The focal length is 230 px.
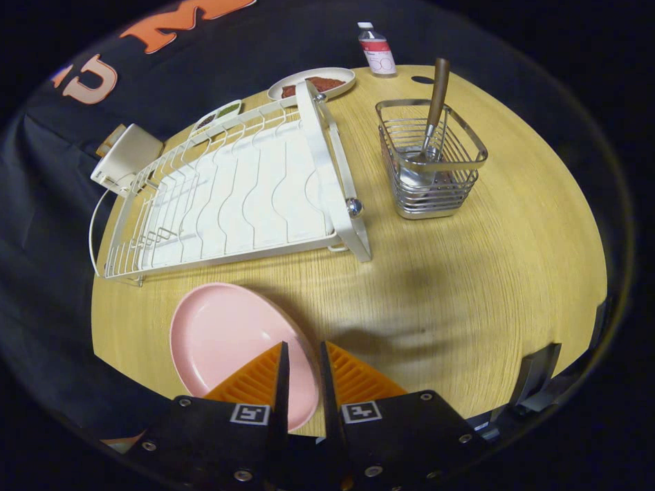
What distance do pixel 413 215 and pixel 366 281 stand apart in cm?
8.4

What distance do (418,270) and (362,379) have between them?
0.13 metres

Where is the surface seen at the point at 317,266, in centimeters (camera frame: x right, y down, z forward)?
(-1.0, 2.4, 22.5)

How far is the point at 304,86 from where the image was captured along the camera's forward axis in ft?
0.50

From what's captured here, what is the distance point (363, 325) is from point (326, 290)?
5.2 cm

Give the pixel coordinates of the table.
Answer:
(507, 273)

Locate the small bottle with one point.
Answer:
(376,49)

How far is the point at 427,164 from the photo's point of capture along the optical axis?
12.0 centimetres

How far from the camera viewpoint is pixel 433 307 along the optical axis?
18.0cm

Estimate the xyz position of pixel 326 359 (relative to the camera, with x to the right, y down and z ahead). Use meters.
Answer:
(0.002, 0.076, 0.117)

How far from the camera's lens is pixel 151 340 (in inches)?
9.59

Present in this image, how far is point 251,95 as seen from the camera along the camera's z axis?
50.6 centimetres

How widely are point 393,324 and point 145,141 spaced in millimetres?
741

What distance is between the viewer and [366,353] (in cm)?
17.9

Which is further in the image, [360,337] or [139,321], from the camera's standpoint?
[139,321]

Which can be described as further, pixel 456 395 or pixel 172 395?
pixel 172 395

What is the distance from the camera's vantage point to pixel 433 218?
8.22 inches

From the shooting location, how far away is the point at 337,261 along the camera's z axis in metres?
0.22

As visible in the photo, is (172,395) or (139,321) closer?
(172,395)
